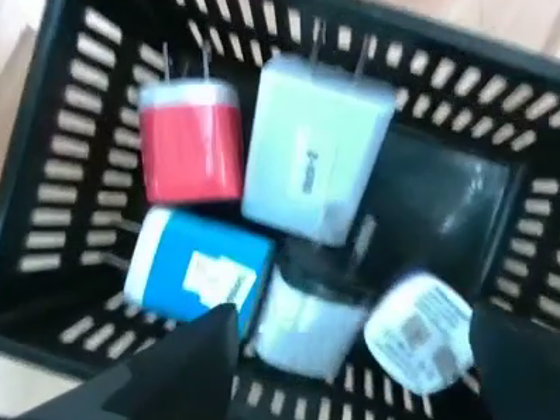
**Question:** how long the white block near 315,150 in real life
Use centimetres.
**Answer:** 4.8 cm, roughly.

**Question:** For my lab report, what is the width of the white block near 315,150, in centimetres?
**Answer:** I'd say 3.4 cm.

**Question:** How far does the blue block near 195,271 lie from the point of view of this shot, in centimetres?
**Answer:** That's 13.1 cm.

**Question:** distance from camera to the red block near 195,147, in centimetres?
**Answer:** Depth: 13.1 cm.

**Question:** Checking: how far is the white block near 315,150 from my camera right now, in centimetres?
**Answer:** 12.6 cm.

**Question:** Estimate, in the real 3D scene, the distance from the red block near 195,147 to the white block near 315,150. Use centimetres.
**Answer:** Around 3.5 cm, point to point.

